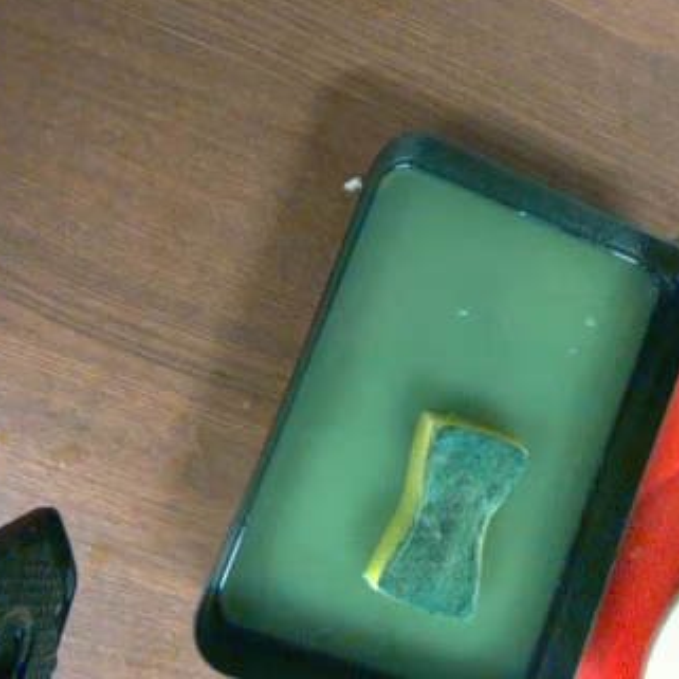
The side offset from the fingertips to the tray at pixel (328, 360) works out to 1.8 inches to the left.
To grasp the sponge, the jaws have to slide right.
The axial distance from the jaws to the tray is 9.3 inches.
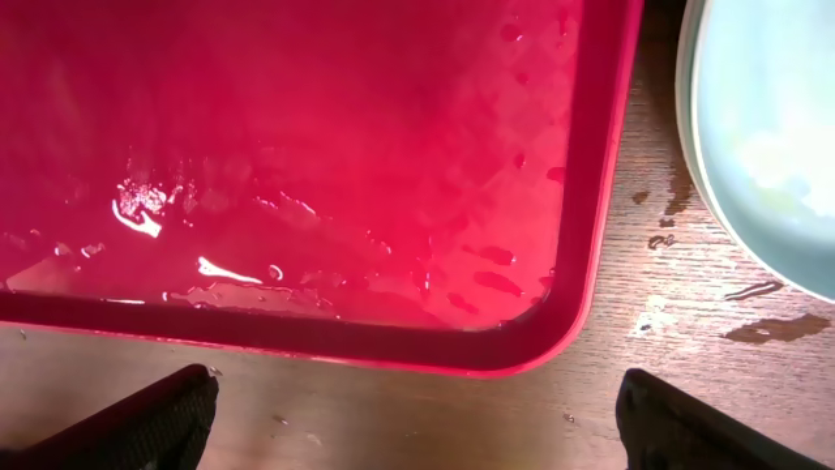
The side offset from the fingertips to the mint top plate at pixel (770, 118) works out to 4.4 inches to the right.
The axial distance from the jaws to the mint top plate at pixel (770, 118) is 2.5 inches.
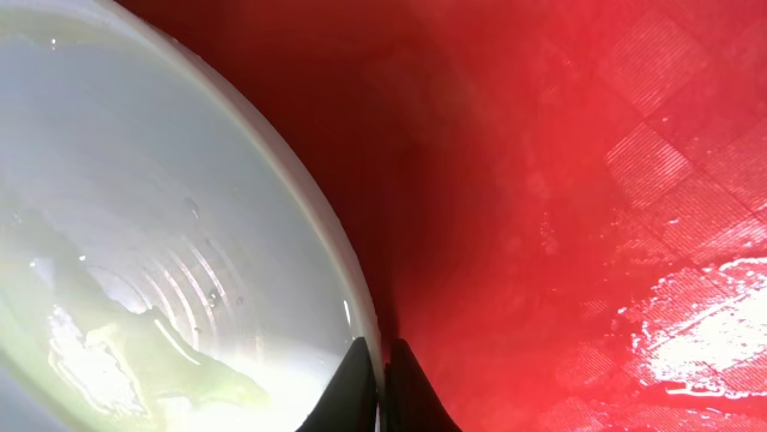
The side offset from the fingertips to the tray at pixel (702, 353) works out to 2.6 inches to the right.
